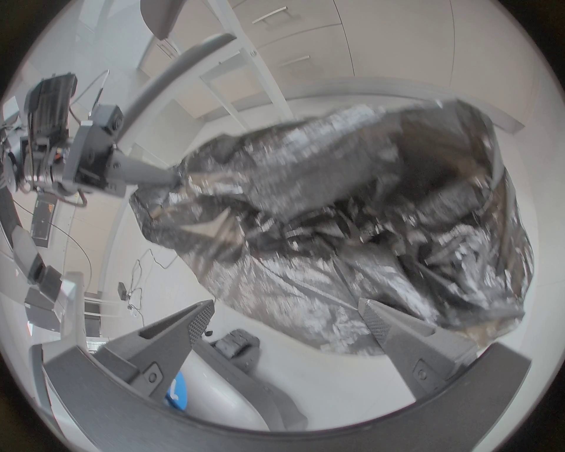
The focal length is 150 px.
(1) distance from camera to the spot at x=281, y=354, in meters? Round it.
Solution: 0.33 m
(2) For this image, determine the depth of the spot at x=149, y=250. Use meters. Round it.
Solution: 0.80 m
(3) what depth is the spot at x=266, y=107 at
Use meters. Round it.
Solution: 0.77 m
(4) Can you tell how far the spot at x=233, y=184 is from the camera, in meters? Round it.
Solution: 0.10 m
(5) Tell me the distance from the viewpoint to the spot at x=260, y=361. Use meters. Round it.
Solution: 0.34 m
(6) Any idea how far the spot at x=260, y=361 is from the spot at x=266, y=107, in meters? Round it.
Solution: 1.17 m
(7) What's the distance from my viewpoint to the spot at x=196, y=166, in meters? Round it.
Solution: 0.11 m
